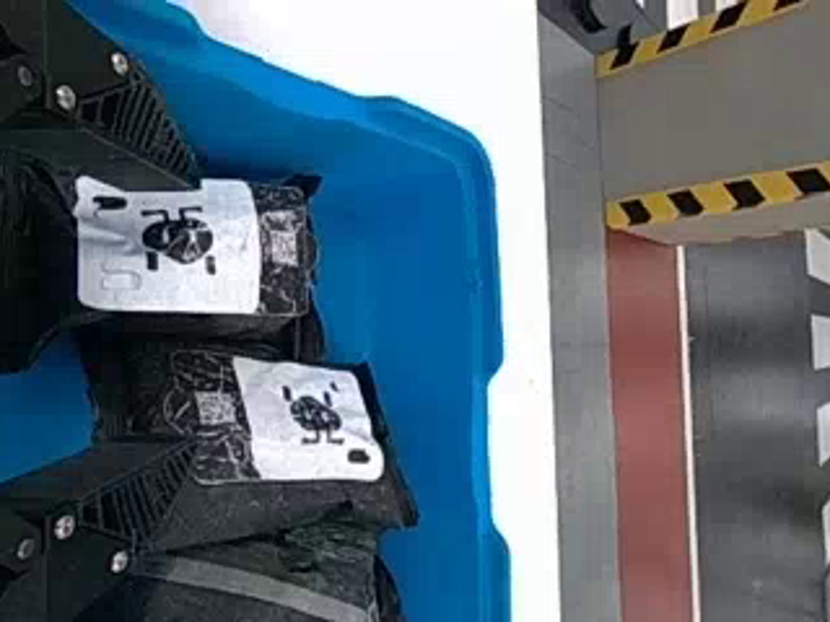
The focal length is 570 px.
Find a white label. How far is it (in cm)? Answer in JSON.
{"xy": [167, 242], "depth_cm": 20.2}
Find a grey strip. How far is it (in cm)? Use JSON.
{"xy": [182, 571], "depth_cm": 19.7}
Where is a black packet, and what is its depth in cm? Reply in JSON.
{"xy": [35, 304], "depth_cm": 18.5}
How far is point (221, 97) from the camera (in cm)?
20.5
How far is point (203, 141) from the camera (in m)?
0.234
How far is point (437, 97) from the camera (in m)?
0.386
